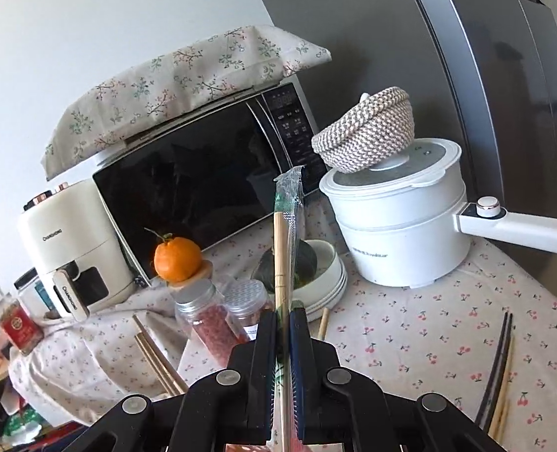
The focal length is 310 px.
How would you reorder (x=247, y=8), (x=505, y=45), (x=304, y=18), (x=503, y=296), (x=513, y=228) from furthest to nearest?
(x=247, y=8), (x=304, y=18), (x=505, y=45), (x=503, y=296), (x=513, y=228)

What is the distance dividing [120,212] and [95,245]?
133mm

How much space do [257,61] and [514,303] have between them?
59.7 cm

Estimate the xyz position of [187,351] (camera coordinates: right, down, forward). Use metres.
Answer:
(-0.167, 0.229, 0.509)

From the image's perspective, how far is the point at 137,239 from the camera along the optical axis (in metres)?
0.542

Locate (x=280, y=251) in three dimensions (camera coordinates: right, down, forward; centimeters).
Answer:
(0.1, 1.1, 13.1)

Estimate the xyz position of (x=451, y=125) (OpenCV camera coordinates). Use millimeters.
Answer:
(329, -196, 496)

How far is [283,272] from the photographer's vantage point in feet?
0.419

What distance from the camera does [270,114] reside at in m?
0.585

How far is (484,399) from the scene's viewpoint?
0.731 ft

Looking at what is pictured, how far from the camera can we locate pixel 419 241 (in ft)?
1.277

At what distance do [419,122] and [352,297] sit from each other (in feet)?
1.280

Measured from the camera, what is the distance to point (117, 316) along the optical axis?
568mm

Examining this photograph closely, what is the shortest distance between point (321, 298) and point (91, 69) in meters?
0.893

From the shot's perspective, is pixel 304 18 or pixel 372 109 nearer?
pixel 372 109

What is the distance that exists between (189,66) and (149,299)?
1.563ft

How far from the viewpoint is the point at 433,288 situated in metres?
0.415

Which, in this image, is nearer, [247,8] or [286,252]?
[286,252]

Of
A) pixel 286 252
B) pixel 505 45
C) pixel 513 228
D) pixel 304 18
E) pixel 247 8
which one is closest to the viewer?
pixel 286 252

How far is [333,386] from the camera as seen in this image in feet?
0.233

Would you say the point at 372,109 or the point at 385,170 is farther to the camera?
the point at 385,170

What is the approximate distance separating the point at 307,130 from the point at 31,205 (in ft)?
2.184

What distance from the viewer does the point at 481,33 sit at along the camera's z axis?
37.3cm
